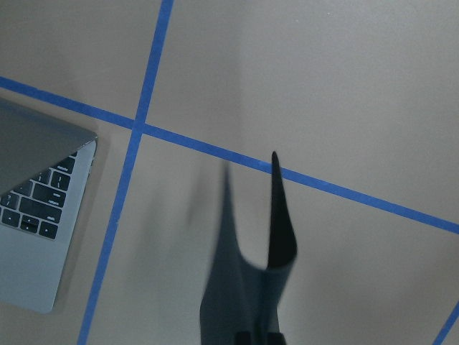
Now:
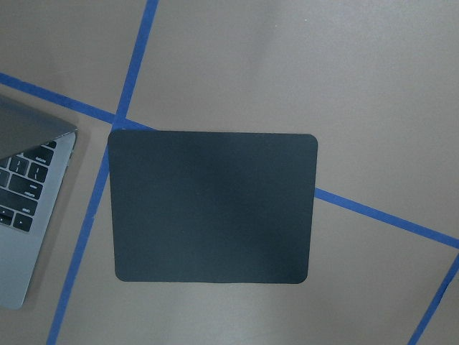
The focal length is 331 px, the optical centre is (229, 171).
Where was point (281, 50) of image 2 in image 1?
[303, 46]
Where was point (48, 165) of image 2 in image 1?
[70, 173]
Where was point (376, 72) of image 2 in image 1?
[404, 65]
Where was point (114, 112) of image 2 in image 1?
[133, 117]
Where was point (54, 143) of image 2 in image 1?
[74, 151]
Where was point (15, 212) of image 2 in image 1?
[40, 220]
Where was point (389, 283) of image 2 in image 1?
[416, 279]
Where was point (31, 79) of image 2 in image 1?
[48, 87]
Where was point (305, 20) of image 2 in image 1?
[328, 13]
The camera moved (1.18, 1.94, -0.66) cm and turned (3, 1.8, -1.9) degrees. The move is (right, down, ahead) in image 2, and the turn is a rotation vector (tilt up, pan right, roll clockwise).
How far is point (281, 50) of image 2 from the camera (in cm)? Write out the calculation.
In image 1: (303, 46)
Lens distortion: small
With the camera's turn undone = (303, 46) rotated by (-3, -1.8, 1.9) degrees = (295, 68)
Shift in y = 68 − 50 = 18 px
Pixels from centre = 68 − 171 = -103 px
Depth = (focal length × move down − pixels from centre × move ahead) ÷ shift = (331 × 1.94 − (-103) × (-0.66)) ÷ 18 = (642.14 − 67.98) ÷ 18 = 574.16 ÷ 18 = 31.9 cm
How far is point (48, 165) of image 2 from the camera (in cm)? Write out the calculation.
In image 1: (70, 173)
Lens distortion: small
With the camera's turn undone = (70, 173) rotated by (-3, -1.8, 1.9) degrees = (57, 185)
Shift in y = 185 − 165 = 20 px
Pixels from centre = 185 − 171 = 14 px
Depth = (focal length × move down − pixels from centre × move ahead) ÷ shift = (331 × 1.94 − 14 × (-0.66)) ÷ 20 = (642.14 − (-9.24)) ÷ 20 = 651.38 ÷ 20 = 32.6 cm
